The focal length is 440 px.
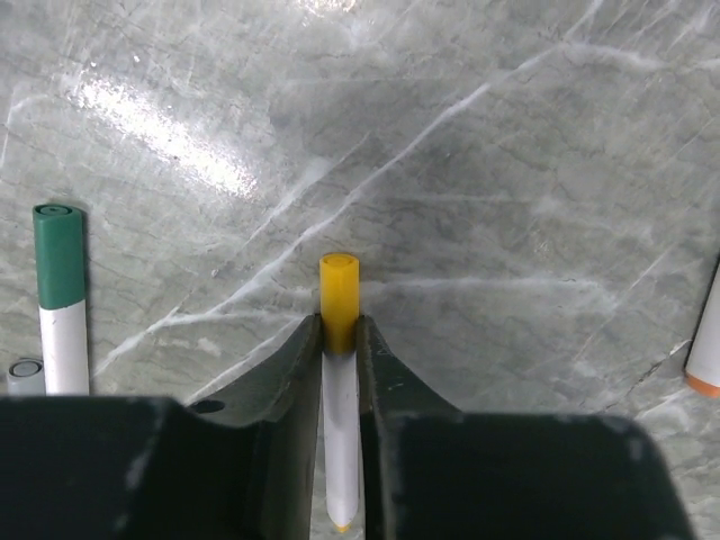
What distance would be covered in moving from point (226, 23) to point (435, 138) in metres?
0.064

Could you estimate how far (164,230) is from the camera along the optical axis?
0.136 meters

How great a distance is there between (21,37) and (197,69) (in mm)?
44

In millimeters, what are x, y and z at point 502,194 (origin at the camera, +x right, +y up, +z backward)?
(44, 24, -135)

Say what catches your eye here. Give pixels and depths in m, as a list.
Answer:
- green-capped pen (59, 242): 0.128 m
- yellow pen cap (339, 287): 0.135 m
- white pen (341, 439): 0.163 m

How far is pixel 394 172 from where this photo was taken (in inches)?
5.16

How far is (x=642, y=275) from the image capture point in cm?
14.9

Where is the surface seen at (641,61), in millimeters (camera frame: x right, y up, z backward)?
(78, 58, -120)

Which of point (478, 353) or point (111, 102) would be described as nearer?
point (111, 102)

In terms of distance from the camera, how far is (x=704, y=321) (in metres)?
0.155

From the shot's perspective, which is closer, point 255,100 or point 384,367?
point 384,367

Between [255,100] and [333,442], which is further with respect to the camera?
[333,442]

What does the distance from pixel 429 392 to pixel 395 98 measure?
0.081 m

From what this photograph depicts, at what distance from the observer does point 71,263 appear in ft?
0.434

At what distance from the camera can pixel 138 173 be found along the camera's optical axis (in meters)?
0.128

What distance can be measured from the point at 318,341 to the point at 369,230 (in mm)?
39

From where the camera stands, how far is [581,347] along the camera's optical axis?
161 mm

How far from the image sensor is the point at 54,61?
0.115 m
